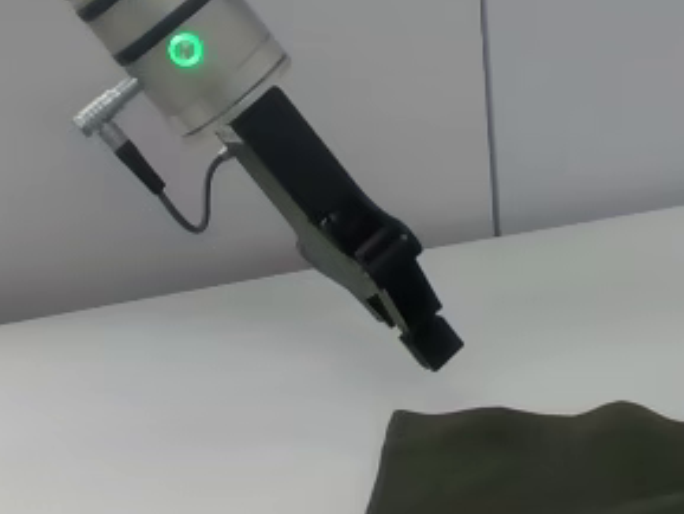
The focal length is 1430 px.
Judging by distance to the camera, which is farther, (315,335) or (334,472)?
(315,335)

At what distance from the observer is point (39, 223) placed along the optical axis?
85.2cm

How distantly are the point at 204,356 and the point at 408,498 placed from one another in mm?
198

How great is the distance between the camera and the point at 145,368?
0.754 m

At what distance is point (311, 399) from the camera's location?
700 mm

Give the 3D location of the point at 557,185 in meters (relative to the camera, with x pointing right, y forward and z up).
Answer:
(0.138, 0.918, 0.046)

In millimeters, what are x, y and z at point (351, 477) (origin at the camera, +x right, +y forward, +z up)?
(4, 621, -94)

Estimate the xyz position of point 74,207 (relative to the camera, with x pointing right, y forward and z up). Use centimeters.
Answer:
(-16.0, 85.3, 3.0)

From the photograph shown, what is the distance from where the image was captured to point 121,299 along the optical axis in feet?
2.880

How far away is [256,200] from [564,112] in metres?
0.202

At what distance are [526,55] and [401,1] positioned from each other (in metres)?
0.089

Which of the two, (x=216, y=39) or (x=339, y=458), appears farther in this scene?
(x=339, y=458)

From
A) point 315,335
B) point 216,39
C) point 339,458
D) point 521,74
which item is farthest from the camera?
point 521,74

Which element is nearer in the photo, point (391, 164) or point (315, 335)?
point (315, 335)

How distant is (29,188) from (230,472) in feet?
0.925

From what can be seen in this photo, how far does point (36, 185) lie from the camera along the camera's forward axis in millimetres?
844

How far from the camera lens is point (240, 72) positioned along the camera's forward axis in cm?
55.7

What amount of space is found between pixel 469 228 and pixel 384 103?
0.337ft

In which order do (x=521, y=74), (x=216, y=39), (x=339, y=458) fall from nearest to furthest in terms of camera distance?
(x=216, y=39) → (x=339, y=458) → (x=521, y=74)

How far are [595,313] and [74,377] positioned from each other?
0.906ft

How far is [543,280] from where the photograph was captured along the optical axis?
2.680ft

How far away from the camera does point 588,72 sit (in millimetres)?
896

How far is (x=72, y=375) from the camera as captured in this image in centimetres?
75.6
